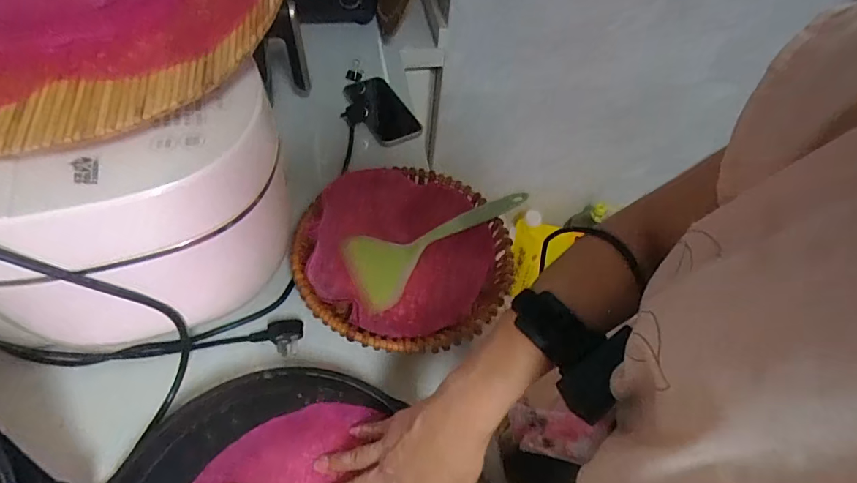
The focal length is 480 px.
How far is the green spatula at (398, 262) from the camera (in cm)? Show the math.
Opposite edges: (341, 249), (527, 198)
True size ≈ 23.7 cm
Apparent size = √((527 - 341)² + (249 - 198)²) = 193 px
Depth = focal length × true size / apparent size = 480 × 23.7 / 193 = 58.9 cm
